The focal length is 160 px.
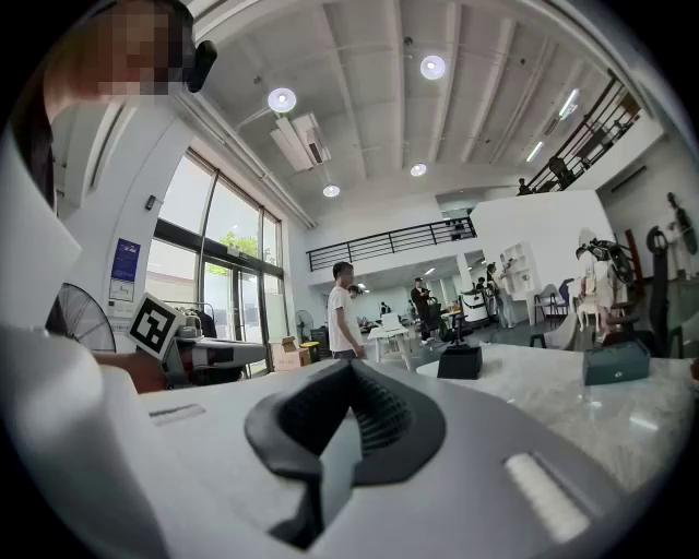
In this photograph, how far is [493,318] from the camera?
368.0 centimetres

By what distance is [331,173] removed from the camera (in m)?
5.286

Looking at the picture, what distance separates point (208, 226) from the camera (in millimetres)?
2491

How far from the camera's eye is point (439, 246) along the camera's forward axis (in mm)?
5059

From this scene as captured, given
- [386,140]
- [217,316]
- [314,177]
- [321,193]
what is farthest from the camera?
[321,193]

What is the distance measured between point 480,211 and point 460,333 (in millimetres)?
4266

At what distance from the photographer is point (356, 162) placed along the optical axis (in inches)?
199.01

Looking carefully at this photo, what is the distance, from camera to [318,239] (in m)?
6.196

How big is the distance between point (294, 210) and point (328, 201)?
173.0 cm

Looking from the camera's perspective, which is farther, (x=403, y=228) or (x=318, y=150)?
(x=403, y=228)

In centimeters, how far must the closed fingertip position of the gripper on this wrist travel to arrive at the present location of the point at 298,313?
483.6

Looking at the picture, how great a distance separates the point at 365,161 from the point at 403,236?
3087 millimetres

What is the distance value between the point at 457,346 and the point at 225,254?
4.628 meters

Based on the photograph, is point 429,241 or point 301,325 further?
point 429,241

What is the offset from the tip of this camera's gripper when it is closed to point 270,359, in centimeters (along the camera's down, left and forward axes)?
(185.5, 186.3, 327.9)

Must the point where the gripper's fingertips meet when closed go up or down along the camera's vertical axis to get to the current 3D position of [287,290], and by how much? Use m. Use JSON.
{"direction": "down", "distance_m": 0.336}

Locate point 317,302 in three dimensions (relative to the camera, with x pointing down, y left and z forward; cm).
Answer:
(95.5, 127.0, 613.1)

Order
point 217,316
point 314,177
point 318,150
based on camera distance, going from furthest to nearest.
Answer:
point 314,177 > point 318,150 > point 217,316

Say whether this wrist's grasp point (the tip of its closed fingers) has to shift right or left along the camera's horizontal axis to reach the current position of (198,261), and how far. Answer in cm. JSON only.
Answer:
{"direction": "left", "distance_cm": 257.4}

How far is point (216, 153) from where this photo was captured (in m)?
2.239

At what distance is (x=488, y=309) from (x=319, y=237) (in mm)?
6149

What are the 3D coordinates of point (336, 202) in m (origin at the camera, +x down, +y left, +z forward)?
(-3.020, 0.556, 6.260)

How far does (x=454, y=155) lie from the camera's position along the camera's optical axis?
5.132 m

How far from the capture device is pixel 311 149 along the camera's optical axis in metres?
2.994

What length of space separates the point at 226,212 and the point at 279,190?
1707 millimetres

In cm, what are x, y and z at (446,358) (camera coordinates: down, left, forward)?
(42.5, -50.0, 74.5)

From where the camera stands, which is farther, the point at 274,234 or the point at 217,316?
the point at 274,234
